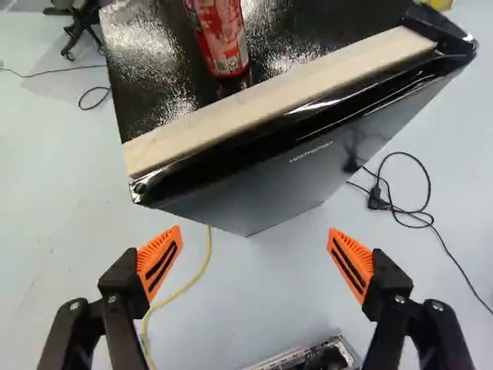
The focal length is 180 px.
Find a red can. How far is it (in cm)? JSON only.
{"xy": [216, 19], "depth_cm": 18.8}
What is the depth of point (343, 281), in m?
0.865
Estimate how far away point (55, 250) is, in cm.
105.2
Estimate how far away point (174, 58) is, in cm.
27.2
